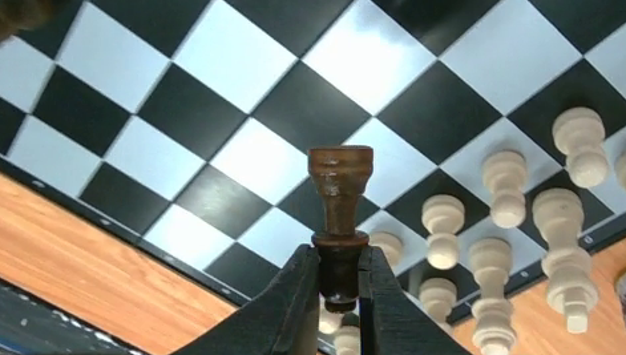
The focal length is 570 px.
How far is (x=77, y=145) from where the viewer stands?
23.8cm

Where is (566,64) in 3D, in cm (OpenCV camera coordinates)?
(7.9, -3.5, 17.2)

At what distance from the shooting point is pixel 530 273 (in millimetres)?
237

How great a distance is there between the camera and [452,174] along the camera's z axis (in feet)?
0.688

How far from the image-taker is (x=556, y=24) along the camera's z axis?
165 millimetres

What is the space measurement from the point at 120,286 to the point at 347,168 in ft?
0.762

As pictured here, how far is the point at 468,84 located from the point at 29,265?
0.876 feet

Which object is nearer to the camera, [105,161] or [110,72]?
[110,72]

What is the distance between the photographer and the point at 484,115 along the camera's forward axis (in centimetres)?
19.0

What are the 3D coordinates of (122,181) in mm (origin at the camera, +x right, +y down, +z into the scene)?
(-79, 2, 247)

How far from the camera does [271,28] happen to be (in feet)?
0.607

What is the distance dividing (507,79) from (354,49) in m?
0.050

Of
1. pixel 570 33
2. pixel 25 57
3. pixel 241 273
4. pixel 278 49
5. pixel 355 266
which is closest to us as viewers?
pixel 355 266

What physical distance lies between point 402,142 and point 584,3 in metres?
0.075

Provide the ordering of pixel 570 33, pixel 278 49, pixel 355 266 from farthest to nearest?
1. pixel 278 49
2. pixel 570 33
3. pixel 355 266

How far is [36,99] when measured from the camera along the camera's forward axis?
22.6 cm

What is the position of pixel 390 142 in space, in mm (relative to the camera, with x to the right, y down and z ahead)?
(28, -12, 206)

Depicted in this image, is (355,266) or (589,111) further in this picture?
(589,111)

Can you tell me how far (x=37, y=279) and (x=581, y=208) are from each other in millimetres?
294

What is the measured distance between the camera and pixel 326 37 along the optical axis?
183 mm

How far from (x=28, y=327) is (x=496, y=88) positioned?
335 millimetres

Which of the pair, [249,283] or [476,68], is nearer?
[476,68]

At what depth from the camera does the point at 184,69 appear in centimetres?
20.3
